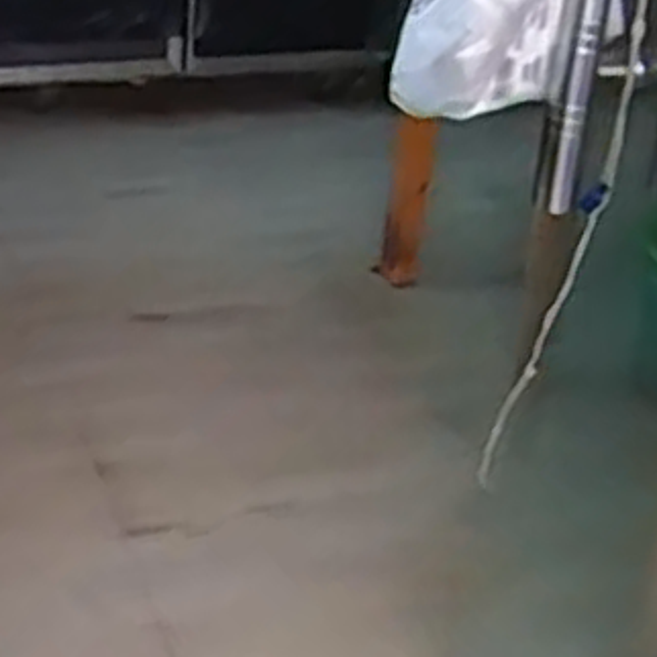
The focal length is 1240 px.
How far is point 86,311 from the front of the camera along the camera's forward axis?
2.317 metres

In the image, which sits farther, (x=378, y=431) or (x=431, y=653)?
(x=378, y=431)

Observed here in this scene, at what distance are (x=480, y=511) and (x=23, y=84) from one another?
162.2 centimetres

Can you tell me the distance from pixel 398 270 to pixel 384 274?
0.038m

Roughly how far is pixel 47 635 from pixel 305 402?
0.646 m

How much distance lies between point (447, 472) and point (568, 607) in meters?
0.344

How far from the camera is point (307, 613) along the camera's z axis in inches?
64.58

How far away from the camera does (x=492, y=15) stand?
84.7 centimetres

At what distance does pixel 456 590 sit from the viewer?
166.7 centimetres

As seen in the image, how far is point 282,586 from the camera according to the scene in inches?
66.59

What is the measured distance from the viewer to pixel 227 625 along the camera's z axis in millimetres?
1611

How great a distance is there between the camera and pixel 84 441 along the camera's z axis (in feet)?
6.173

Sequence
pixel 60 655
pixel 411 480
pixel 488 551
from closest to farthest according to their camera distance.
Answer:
pixel 60 655 → pixel 488 551 → pixel 411 480

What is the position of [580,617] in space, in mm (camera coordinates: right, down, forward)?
(307, 348, 1576)

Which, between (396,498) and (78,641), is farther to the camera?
(396,498)

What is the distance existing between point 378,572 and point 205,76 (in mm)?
1499

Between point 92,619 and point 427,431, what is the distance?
2.036 ft

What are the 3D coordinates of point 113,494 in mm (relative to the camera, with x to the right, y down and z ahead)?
(-304, 231, 1793)

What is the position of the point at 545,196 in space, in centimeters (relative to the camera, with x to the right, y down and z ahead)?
(17.4, -10.6, 99.1)

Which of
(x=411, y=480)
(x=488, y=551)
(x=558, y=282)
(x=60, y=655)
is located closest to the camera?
(x=558, y=282)

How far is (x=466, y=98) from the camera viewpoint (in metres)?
0.878

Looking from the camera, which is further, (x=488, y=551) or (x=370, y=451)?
(x=370, y=451)

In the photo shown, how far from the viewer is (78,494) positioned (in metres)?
1.799
